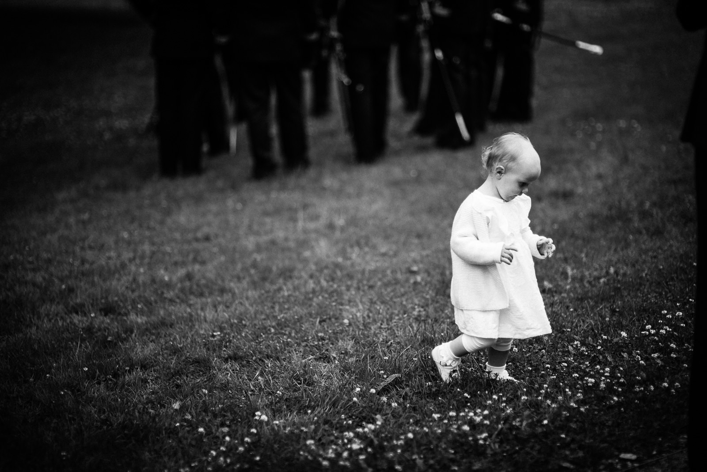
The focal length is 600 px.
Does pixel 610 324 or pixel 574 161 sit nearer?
pixel 610 324

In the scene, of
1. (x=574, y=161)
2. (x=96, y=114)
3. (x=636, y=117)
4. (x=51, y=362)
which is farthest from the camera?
(x=96, y=114)

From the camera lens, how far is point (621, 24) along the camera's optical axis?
21375 mm

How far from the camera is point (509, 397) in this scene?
3.37 m

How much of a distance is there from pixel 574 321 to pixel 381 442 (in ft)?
6.03

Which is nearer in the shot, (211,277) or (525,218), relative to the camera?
(525,218)

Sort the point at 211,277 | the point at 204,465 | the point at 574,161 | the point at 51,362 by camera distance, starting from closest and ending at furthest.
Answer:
the point at 204,465 → the point at 51,362 → the point at 211,277 → the point at 574,161

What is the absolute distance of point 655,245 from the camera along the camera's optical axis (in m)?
5.23

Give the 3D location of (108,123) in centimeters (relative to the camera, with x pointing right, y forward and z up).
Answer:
(-527, 1291, 241)

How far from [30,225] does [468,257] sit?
18.4 ft

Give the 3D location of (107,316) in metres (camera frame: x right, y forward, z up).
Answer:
(-1.90, 4.64, -0.62)

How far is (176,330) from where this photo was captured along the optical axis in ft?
14.3

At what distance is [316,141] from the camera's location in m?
10.7

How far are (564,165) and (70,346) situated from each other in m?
6.36

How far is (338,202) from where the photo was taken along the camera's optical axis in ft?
23.9

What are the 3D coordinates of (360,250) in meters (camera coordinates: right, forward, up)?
(0.07, 5.87, -0.14)

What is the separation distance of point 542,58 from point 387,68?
36.6ft

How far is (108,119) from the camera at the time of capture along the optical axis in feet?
44.0

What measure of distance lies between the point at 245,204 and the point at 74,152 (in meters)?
4.79

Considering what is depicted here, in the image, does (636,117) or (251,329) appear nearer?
(251,329)

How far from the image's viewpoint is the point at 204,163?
9.59m

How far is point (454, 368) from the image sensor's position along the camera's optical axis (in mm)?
3586

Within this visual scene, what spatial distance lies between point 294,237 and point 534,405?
11.6ft
